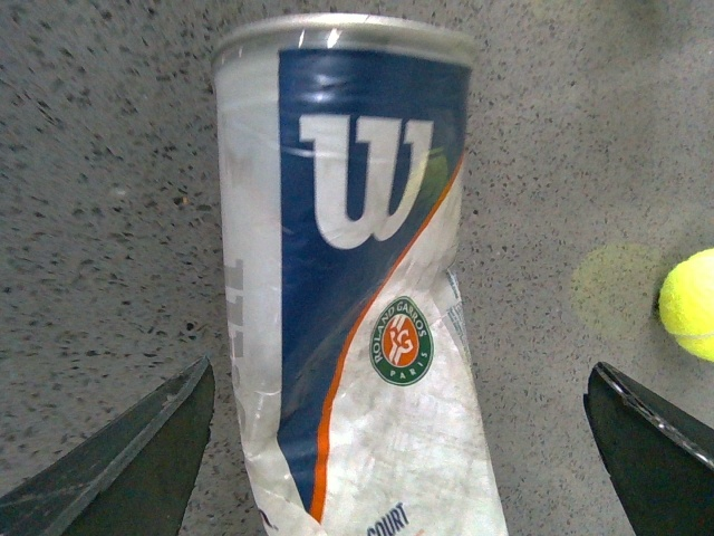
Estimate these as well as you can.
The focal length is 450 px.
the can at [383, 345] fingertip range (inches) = 1.3
